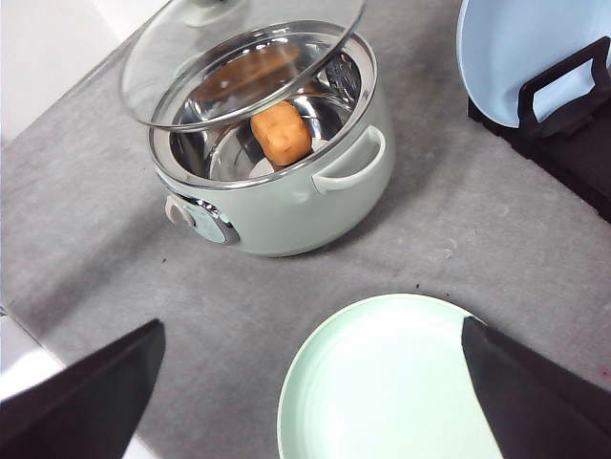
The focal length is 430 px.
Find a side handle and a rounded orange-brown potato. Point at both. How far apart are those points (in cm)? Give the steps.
Side handle: pixel (350, 163), depth: about 37.6 cm
Rounded orange-brown potato: pixel (282, 132), depth: about 44.3 cm
Difference across the image: about 7.7 cm
Depth difference = 44.3 - 37.6 = 6.7 cm
Distance = sqrt(difference across the image^2 + depth difference^2) = sqrt(7.7^2 + 6.7^2) = 10.2 cm
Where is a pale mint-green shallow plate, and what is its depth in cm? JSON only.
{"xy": [382, 392], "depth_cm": 36.2}
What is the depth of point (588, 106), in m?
0.45
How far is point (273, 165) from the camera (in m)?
0.49
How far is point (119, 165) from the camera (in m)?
0.65
